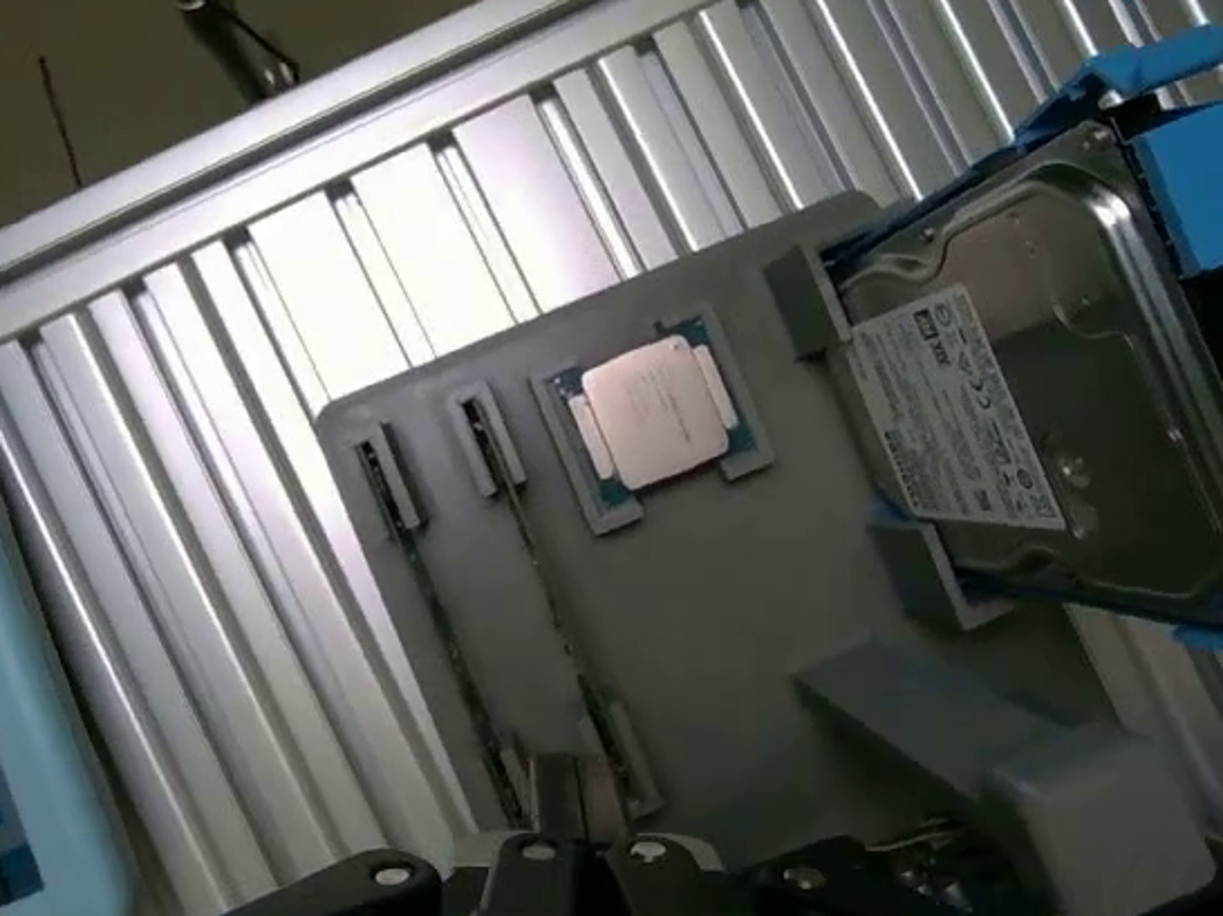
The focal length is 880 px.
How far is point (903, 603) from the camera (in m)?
0.294
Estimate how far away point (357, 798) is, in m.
0.302
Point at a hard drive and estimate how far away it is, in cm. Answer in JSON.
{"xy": [1027, 372], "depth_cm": 19.1}
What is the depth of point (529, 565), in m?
0.296
